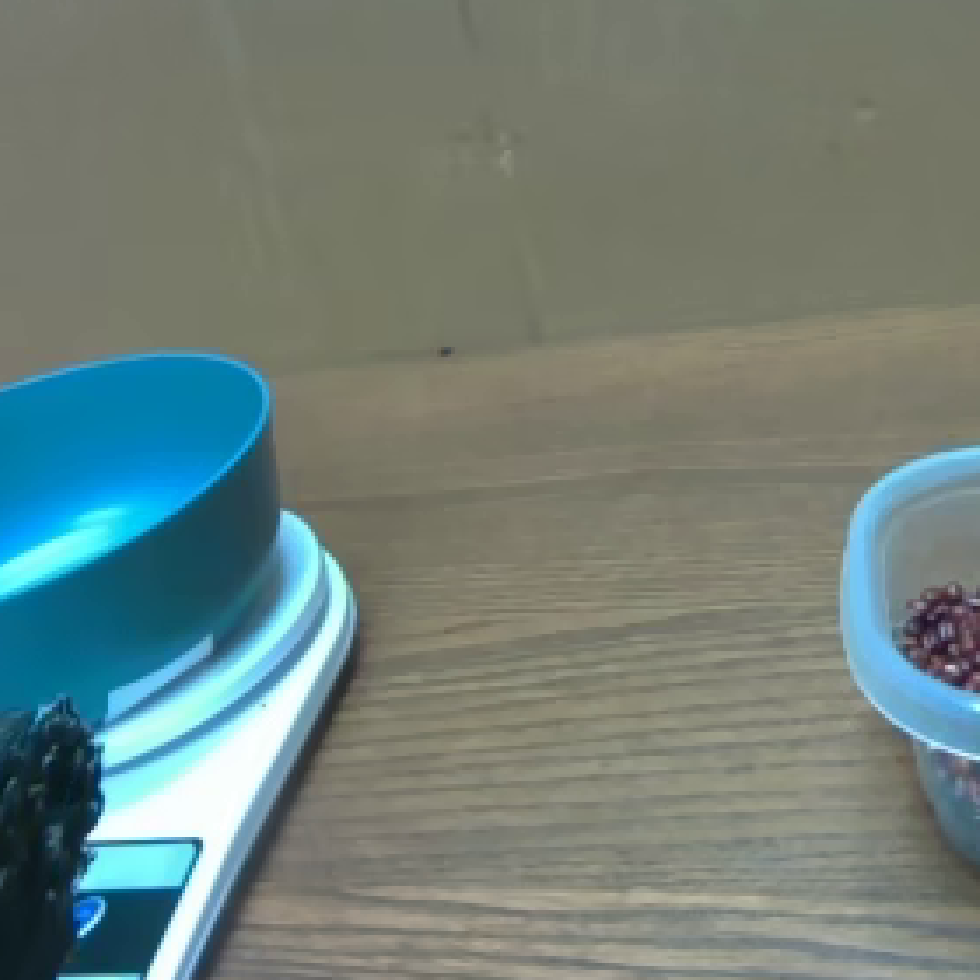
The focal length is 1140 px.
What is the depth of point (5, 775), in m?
0.081
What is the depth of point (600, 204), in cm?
61.4
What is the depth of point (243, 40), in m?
0.599
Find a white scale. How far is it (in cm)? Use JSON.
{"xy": [215, 726], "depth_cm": 35.6}
